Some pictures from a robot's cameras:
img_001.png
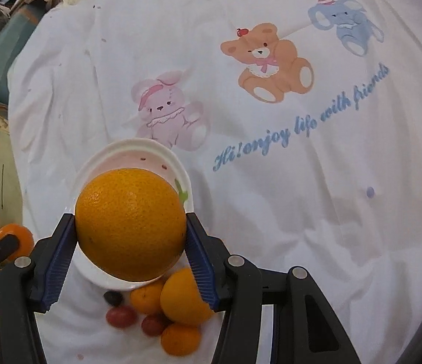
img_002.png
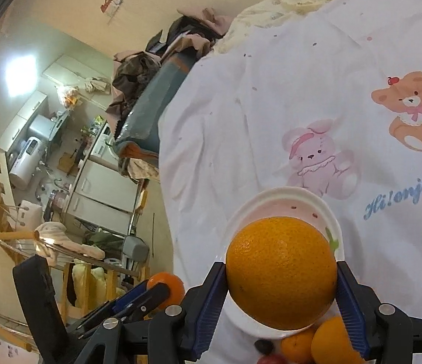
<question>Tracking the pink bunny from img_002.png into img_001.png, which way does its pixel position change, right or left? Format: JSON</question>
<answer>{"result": "left"}</answer>
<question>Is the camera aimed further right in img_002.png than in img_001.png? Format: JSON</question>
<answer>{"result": "no"}</answer>
